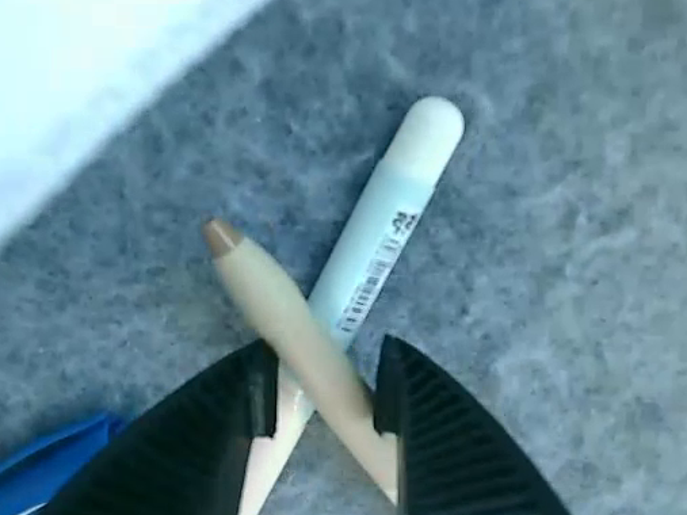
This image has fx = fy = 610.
I'm checking: the beige pencil at 283,304 further than 0.3 m from the camera? no
Tell me if point 213,385 is beyond 0.06 m from the camera. yes
Give an estimate of the distance between point 100,2 and point 278,302. (Unit: meters) Roughly is fine. 0.07 m
Judging from the image, how far is point 557,7 from the beige pencil at 283,304, in meters? Roughly is fine. 0.08 m
I want to know how far point 278,302 is from the camera. (Unit: meters) Roughly is fine. 0.12 m
